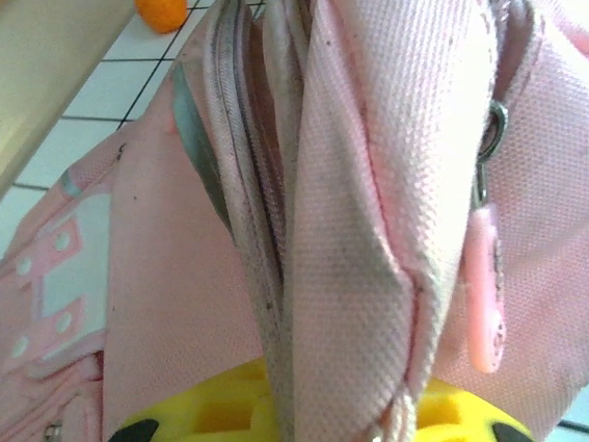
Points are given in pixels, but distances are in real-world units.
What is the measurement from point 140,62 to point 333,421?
0.549 metres

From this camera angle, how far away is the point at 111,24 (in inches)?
23.15

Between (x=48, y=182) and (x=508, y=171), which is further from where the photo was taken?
(x=48, y=182)

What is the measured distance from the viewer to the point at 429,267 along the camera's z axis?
5.7cm

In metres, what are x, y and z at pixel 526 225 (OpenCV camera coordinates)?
(0.053, 0.001, 0.094)

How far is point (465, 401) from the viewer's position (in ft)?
0.216

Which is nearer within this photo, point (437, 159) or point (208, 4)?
point (437, 159)

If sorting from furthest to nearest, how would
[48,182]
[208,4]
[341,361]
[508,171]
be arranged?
[208,4] → [48,182] → [508,171] → [341,361]

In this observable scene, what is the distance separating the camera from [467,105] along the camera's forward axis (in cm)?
6.3

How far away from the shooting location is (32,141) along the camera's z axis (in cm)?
49.1

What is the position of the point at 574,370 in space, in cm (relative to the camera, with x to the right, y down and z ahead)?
(7.4, 3.9, 10.6)

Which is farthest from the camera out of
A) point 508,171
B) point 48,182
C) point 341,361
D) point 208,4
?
point 208,4

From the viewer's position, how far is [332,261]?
2.37 inches

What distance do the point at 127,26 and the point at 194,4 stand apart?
10.1cm

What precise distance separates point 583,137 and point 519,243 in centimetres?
2.7

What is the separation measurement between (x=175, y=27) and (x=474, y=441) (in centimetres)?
57.4

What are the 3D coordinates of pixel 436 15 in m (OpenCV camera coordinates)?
(0.022, -0.032, 0.064)

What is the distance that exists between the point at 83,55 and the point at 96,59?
16mm

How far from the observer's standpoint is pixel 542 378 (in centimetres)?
10.4

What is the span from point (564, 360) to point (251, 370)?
0.082 m

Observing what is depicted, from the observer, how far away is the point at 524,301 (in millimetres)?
102

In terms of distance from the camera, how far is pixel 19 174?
0.464m
